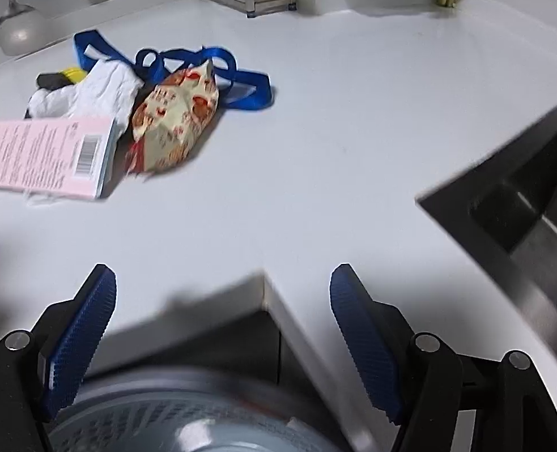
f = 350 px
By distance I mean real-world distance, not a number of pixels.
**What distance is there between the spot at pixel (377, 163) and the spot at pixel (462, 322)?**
~11.2 centimeters

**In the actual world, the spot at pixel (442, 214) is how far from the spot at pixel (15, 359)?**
Around 20.1 centimeters.

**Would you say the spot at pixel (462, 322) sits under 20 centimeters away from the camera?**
Yes

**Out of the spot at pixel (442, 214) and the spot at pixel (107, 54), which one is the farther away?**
The spot at pixel (107, 54) is further.

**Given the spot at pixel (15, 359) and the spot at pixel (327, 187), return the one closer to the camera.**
The spot at pixel (15, 359), I think.

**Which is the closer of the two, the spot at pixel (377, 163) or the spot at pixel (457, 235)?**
The spot at pixel (457, 235), I think.

